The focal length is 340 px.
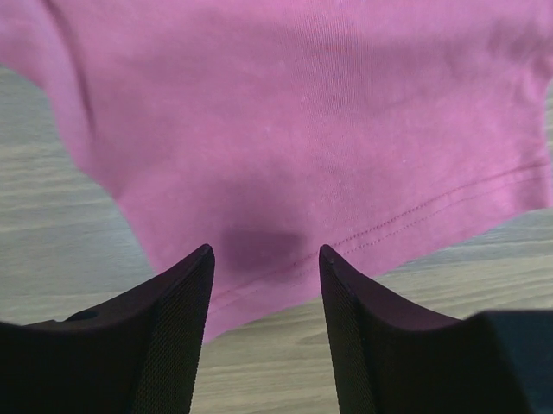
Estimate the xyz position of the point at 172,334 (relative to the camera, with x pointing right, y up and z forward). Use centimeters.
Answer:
(-2.9, -3.3, 9.1)

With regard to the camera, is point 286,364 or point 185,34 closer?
point 185,34

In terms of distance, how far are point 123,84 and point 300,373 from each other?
17.6cm

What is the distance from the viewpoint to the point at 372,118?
15.1 centimetres

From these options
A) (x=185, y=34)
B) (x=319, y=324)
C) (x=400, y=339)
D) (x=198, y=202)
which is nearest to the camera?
(x=400, y=339)

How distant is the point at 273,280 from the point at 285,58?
0.106 meters

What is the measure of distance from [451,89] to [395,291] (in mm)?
103

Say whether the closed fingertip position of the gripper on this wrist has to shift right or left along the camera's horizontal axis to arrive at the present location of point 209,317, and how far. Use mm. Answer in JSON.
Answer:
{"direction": "left", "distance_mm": 30}

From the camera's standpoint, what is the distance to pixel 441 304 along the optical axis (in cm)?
18.5

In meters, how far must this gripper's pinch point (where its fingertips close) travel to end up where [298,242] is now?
0.025

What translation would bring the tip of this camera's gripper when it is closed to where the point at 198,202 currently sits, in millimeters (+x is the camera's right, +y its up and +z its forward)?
(-31, 23, 10)

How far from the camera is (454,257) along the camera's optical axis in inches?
6.93

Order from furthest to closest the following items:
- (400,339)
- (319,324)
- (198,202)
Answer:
1. (319,324)
2. (198,202)
3. (400,339)

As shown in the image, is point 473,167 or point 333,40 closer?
point 333,40

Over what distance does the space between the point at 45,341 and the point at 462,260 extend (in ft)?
0.606

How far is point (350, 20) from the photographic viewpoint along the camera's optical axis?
13.7 centimetres

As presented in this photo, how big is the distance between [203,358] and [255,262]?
67mm

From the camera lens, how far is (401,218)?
0.167m

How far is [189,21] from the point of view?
135 mm

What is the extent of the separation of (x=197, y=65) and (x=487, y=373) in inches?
5.60

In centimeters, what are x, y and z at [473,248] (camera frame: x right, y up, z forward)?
(10.1, -2.0, 17.5)

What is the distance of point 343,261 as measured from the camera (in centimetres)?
12.2

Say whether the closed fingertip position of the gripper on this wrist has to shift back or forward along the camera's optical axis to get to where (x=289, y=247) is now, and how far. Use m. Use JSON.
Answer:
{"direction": "forward", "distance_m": 0.020}

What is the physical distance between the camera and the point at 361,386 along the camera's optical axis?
0.072 metres

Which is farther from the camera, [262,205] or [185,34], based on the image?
[262,205]

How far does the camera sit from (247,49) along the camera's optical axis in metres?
0.139

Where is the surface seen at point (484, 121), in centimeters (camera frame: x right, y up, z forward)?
(9.4, 4.1, 15.4)
